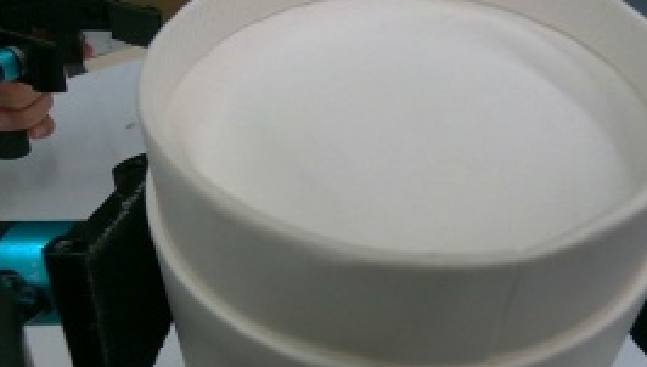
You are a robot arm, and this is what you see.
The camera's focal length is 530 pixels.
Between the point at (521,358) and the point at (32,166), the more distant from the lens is the point at (32,166).
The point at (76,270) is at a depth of 0.070 meters.
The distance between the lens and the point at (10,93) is 0.335 meters.
